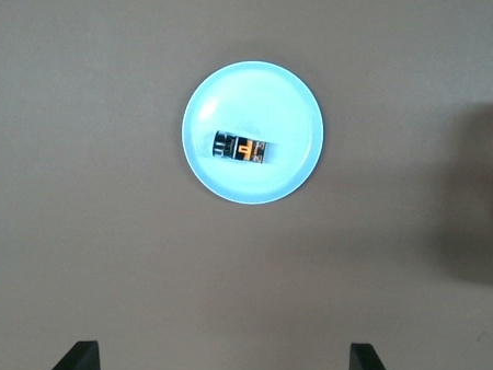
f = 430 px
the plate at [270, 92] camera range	22.1in
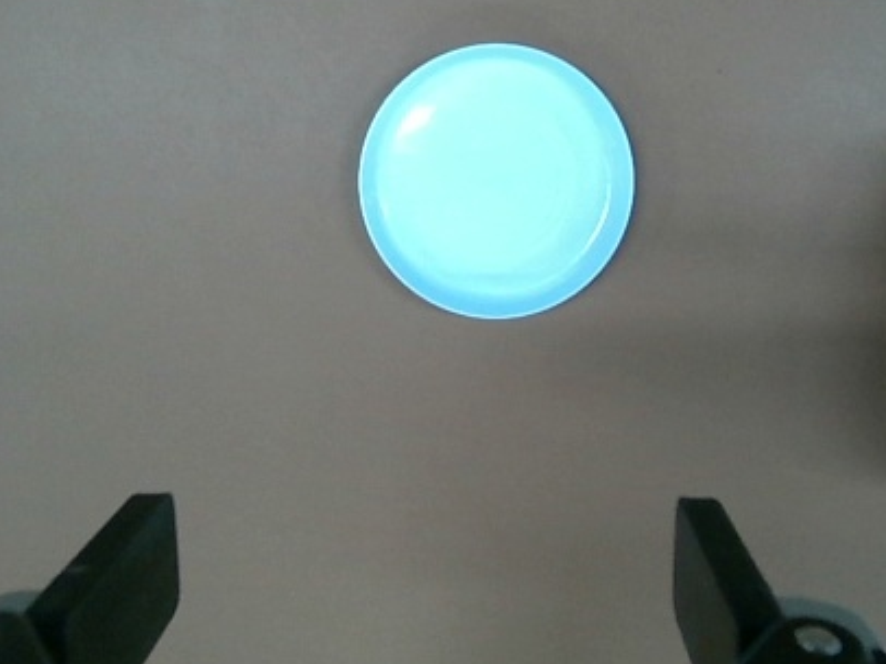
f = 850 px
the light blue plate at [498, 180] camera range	23.0in
